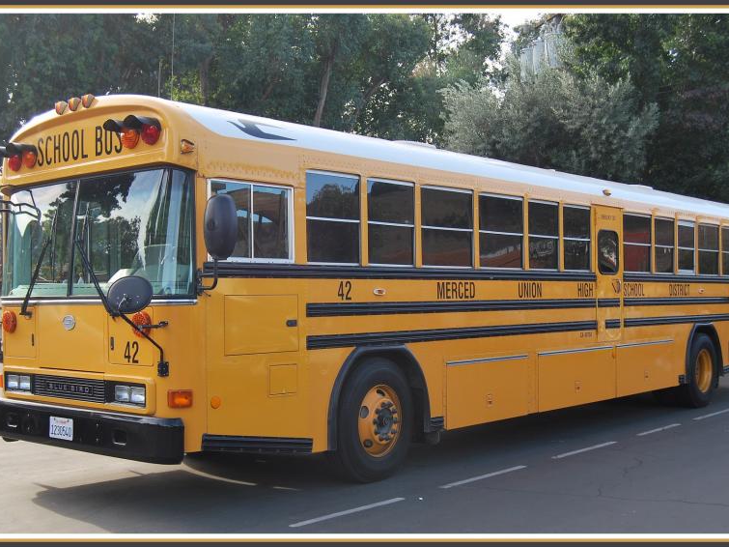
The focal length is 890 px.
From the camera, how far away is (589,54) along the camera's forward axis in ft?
78.6

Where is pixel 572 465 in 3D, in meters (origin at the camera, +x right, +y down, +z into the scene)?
(1.97, 1.82, 8.42)

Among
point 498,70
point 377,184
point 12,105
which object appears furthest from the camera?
point 498,70

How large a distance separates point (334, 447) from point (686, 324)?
7038 millimetres

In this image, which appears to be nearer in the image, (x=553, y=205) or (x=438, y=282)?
(x=438, y=282)

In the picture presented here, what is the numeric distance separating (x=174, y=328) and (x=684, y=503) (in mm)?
4096

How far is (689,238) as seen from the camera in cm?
1248

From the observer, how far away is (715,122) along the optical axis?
76.4 feet

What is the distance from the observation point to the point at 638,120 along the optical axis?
72.7 feet

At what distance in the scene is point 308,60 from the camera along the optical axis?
27.6 meters

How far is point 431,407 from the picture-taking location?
8017 mm

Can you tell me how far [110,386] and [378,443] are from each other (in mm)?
2369

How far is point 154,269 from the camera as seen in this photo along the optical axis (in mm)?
6428

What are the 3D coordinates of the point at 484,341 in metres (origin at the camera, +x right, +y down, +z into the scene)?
(1.19, 0.68, 8.81)

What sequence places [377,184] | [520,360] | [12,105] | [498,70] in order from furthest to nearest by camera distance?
[498,70] > [12,105] > [520,360] > [377,184]

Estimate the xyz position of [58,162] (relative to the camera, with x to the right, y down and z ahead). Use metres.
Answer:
(-2.45, -0.88, 7.12)

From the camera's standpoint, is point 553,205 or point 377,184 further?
point 553,205

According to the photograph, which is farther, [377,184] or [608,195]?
[608,195]

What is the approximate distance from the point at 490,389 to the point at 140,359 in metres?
3.82

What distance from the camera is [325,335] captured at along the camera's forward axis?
7.20 metres

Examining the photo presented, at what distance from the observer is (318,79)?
1190 inches

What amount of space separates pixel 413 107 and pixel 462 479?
28253 millimetres

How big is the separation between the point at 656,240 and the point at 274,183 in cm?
660
